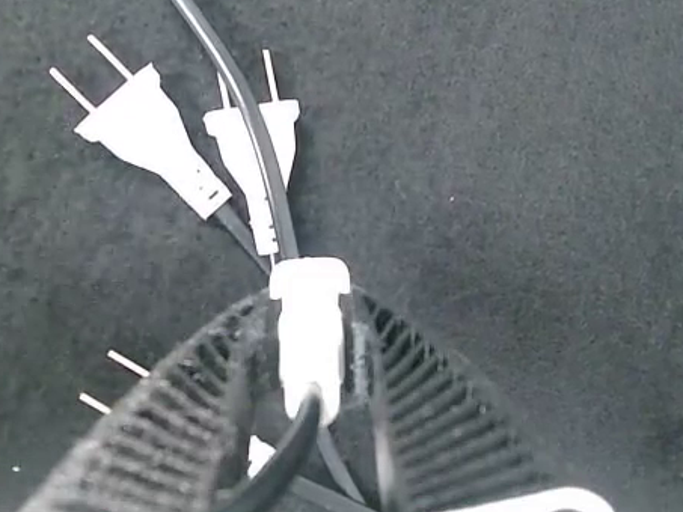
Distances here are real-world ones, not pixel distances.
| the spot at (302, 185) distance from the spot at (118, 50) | 6 cm. |
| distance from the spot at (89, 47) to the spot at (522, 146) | 12 cm. |
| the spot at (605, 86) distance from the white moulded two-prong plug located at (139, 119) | 13 cm. |
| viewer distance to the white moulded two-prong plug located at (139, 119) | 17 cm. |
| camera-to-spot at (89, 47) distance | 18 cm. |
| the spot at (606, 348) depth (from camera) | 19 cm. |
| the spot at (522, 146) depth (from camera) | 19 cm. |
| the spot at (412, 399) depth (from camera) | 10 cm. |
